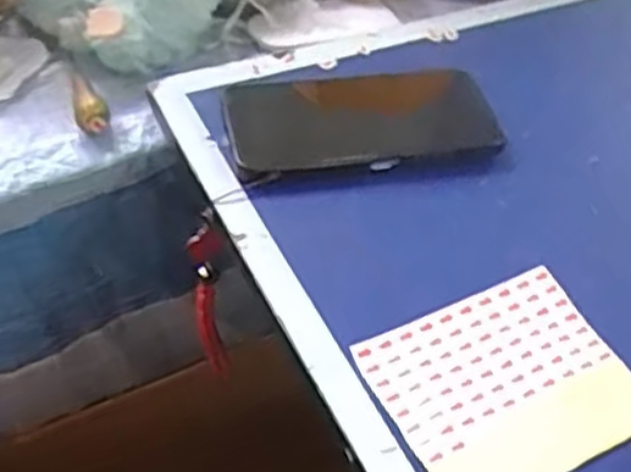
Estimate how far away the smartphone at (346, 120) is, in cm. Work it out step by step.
Edge pixels: (227, 131), (493, 110)
Actual span parallel to the image plane: about 16.5 cm
Span in pixels = sqrt((493 - 227)^2 + (131 - 110)^2) = 267 px
Focal length: about 850 px
Depth = focal length * actual span / span in pixels = 850 * 16.5 / 267 = 52.5 cm
